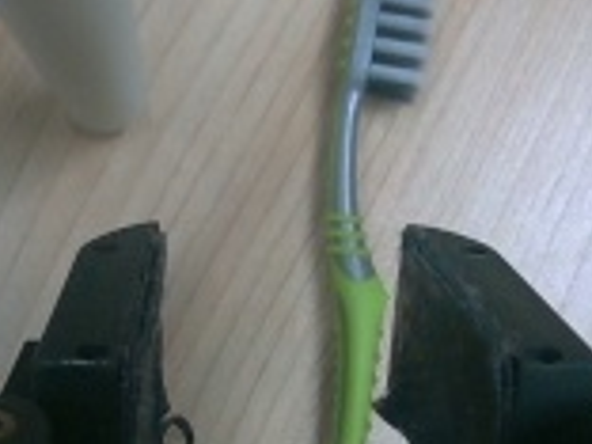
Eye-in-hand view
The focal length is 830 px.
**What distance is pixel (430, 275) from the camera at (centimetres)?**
~9.9 centimeters

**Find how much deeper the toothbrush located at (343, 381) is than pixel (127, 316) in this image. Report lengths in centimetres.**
~8.9 centimeters

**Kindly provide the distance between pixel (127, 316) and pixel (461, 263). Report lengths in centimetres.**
~4.0 centimeters

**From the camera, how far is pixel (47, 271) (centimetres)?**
~17.5 centimeters

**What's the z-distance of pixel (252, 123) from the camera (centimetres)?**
~18.4 centimeters

